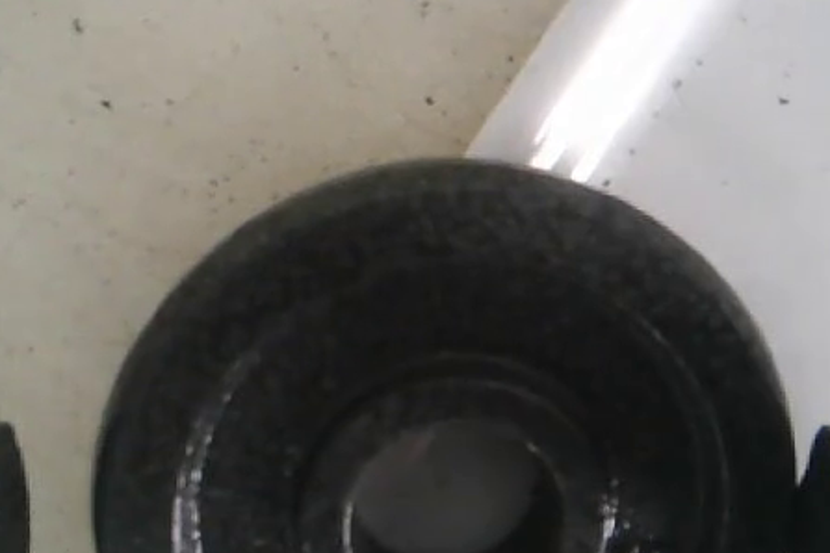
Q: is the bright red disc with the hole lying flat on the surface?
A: the disc with the hole isn't bright red, it's black or very dark grey.
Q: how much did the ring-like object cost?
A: i can't tell what it cost from a photo.
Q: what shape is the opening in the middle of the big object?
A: it looks round, though the bottom of it is cut off by the edge of the photo.
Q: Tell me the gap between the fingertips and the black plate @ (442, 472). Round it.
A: 1 cm in a straight line.
